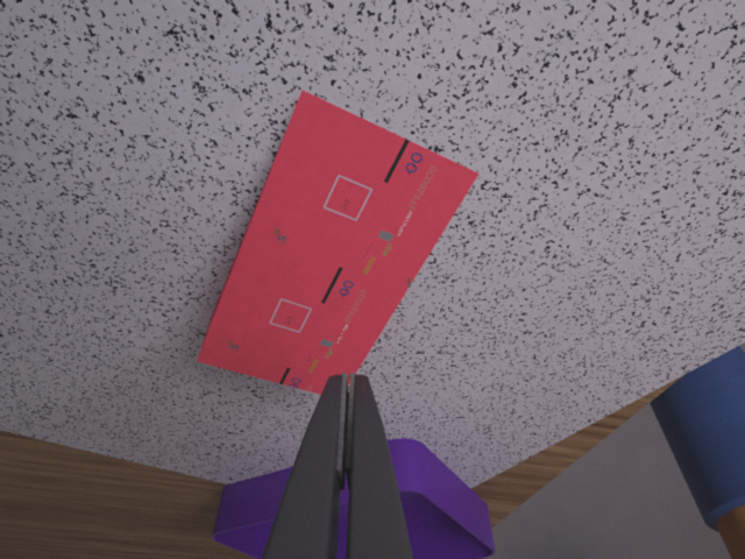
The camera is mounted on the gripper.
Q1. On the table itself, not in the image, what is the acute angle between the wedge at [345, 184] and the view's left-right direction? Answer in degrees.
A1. About 63 deg

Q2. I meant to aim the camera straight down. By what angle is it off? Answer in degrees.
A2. About 44 deg

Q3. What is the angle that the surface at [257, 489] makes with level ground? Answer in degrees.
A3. About 90 deg

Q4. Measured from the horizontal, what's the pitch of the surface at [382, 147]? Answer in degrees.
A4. About 12 deg

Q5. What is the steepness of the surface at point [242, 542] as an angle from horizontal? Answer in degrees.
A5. About 90 deg

